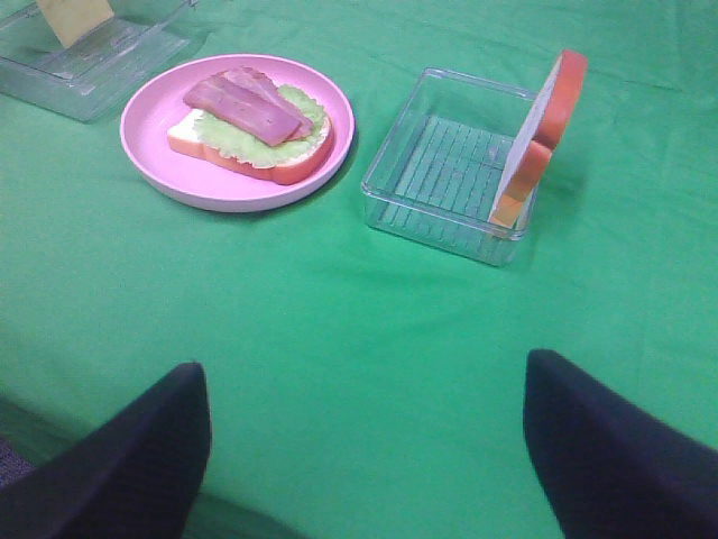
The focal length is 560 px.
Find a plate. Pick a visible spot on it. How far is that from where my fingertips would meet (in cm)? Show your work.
Where the fingertips would meet: pixel (359, 395), depth: about 12.0 cm
Plate: pixel (195, 182), depth: about 48.9 cm
Forward = object depth - fingertip depth = 48.9 - 12.0 = 36.9 cm
Right of the fingertips: about -14.2 cm
Down from the fingertips: about -8.9 cm
Distance = sqrt(forward^2 + right^2 + down^2) = sqrt(36.9^2 + (-14.2)^2 + (-8.9)^2) = 40.5 cm
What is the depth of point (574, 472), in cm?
9.8
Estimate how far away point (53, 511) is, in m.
0.067
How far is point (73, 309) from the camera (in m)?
0.402
